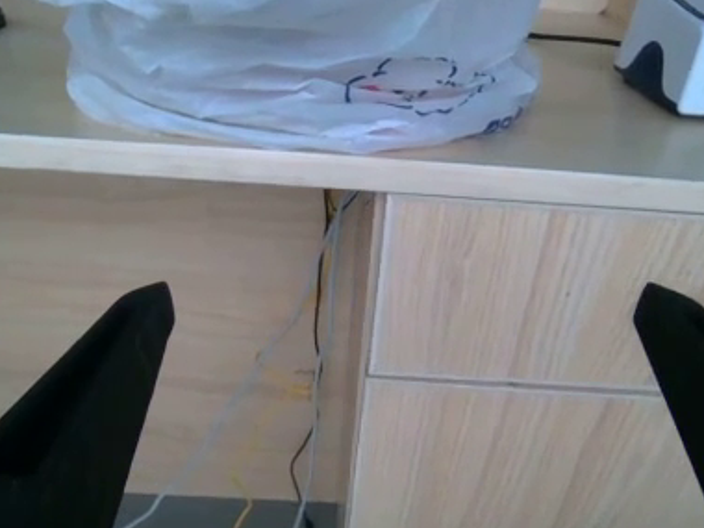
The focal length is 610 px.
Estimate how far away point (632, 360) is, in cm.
40.0
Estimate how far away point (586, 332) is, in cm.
38.4
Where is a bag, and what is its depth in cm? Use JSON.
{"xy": [312, 56], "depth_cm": 28.1}
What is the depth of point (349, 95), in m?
0.295
